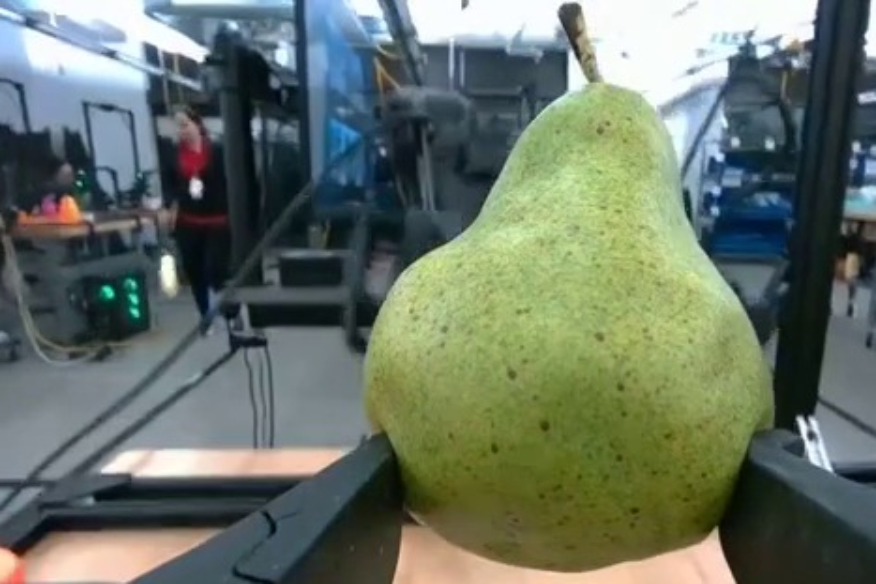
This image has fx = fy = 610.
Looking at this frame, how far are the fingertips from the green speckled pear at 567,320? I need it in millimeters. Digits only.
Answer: 31
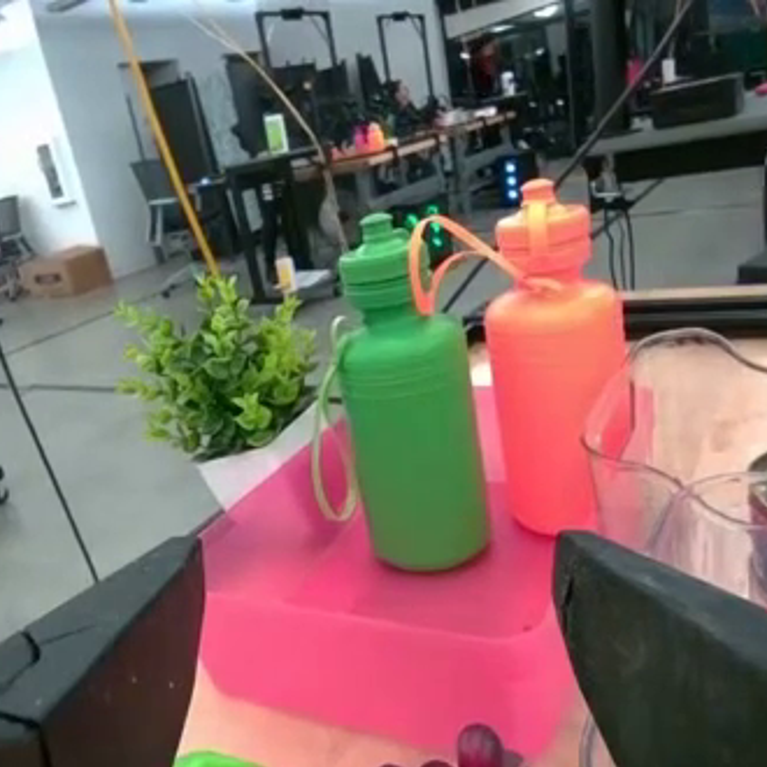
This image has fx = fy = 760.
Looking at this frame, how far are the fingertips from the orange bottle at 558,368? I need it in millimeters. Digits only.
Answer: 310
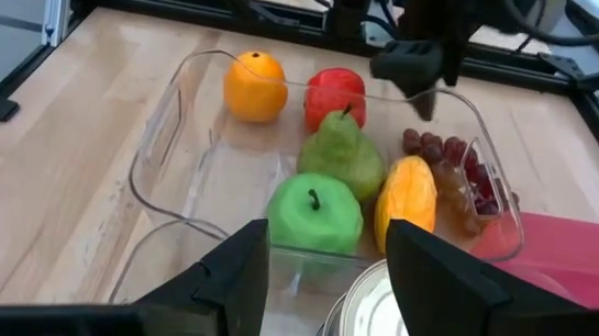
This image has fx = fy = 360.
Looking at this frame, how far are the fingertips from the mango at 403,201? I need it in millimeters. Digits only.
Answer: 204
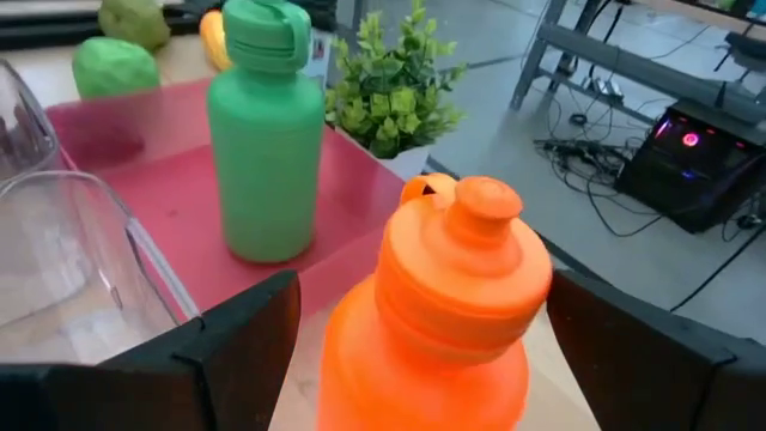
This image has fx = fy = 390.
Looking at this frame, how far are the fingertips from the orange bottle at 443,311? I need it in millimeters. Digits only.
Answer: 24
